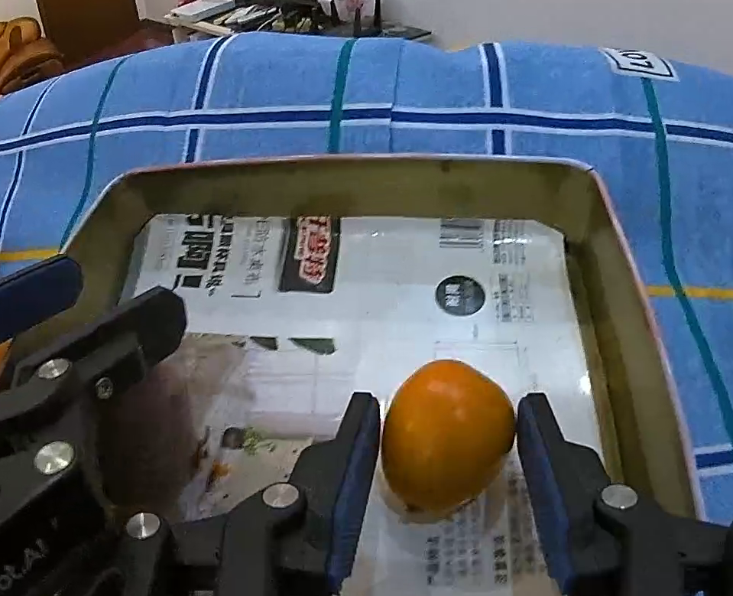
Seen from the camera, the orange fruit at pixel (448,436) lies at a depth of 0.101 meters.
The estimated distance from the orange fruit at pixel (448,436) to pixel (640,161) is 0.161 meters.
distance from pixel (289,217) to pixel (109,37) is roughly 4.519 meters
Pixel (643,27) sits 0.817 meters from the camera.
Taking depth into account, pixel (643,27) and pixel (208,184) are 1.099 meters apart.
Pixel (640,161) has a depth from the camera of 0.180 meters.
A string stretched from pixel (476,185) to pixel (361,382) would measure 0.086 meters.
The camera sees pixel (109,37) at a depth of 3.308 meters.
